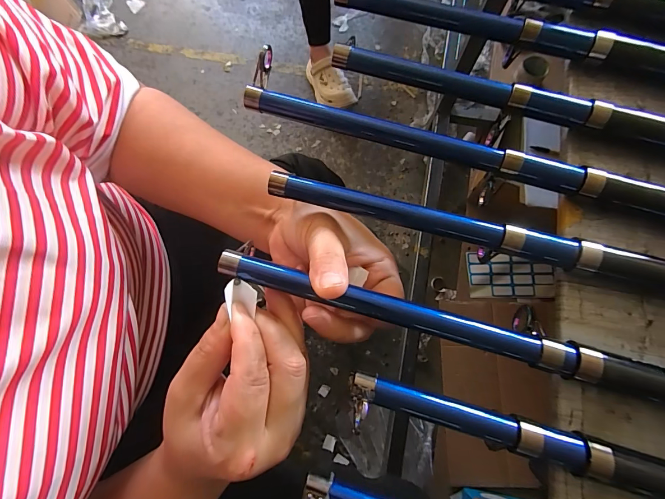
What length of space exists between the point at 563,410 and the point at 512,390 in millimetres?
654

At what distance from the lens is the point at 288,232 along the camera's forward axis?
0.736ft

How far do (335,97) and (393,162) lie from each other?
0.28 meters

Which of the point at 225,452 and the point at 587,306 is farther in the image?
the point at 587,306

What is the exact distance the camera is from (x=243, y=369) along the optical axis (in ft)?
0.54

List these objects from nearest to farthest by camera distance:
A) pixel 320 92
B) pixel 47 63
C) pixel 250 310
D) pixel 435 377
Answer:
pixel 250 310
pixel 47 63
pixel 435 377
pixel 320 92

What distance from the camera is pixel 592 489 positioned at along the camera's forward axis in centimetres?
16.9

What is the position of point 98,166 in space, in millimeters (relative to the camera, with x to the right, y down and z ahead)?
(-193, -68, 278)

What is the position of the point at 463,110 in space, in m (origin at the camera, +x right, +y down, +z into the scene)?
(0.372, -0.394, 0.957)

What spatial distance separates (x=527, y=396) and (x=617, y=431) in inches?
25.14

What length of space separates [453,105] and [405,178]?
0.839 ft

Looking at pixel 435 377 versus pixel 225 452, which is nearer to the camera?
pixel 225 452

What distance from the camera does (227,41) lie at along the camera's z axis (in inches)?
49.74

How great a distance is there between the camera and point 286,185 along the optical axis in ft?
0.66

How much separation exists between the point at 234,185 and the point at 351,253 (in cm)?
11.3

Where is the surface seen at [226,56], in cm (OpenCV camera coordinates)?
(-39.2, -71.1, 124.9)

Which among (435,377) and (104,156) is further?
(435,377)

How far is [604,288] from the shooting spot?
0.641 feet

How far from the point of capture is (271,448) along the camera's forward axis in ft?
0.55

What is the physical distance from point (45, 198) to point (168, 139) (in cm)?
10.0

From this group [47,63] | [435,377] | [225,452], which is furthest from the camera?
[435,377]

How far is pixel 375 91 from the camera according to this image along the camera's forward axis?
1202 millimetres

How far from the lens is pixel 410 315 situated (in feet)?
0.59
